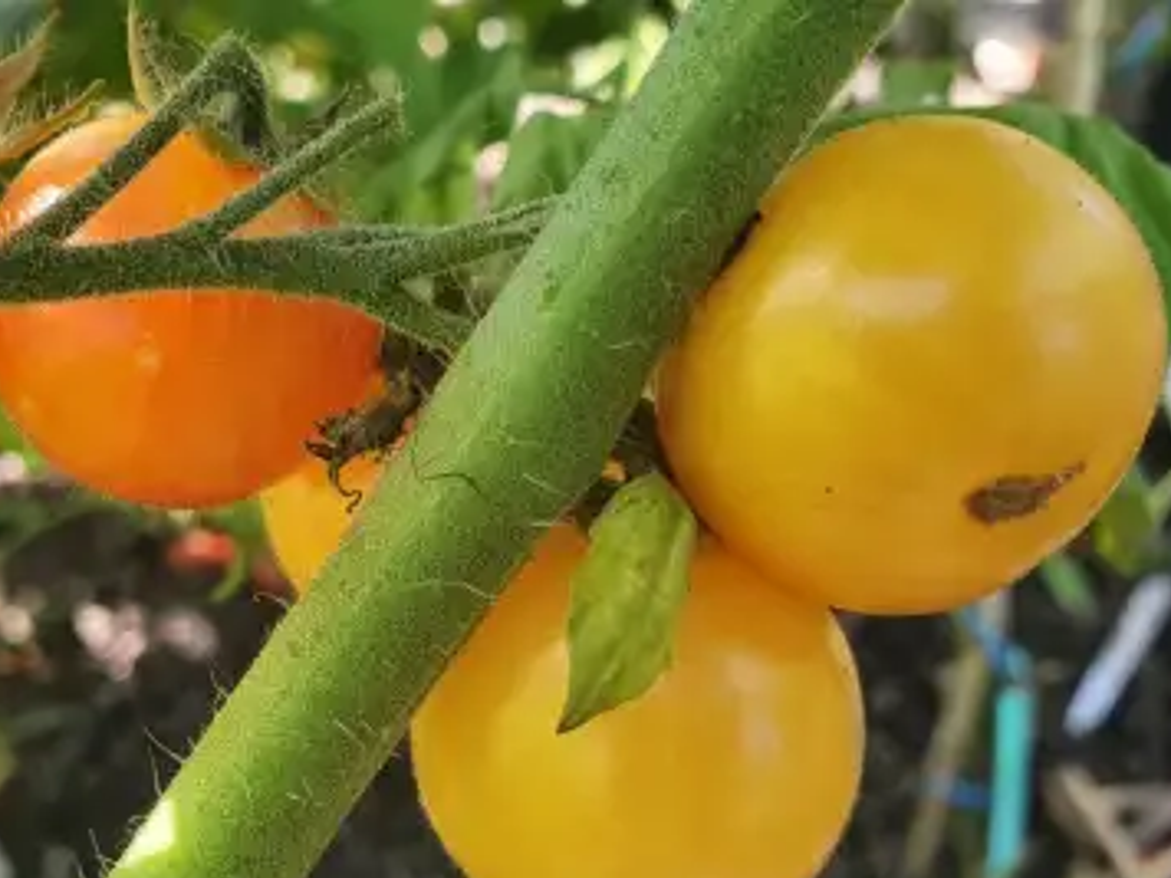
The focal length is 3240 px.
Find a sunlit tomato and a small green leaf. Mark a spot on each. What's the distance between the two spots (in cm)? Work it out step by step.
Sunlit tomato: pixel (916, 366), depth ≈ 19.1 cm
Small green leaf: pixel (626, 600), depth ≈ 18.5 cm
Gap across the image ≈ 2.2 cm
Depth gap = 19.1 − 18.5 = 0.6 cm
Straight-line distance = √(gap across the image² + depth gap²) = √(2.2² + 0.6²) = 2.3 cm
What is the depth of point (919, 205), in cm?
19.2
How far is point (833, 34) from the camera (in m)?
0.182
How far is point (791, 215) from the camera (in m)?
0.193
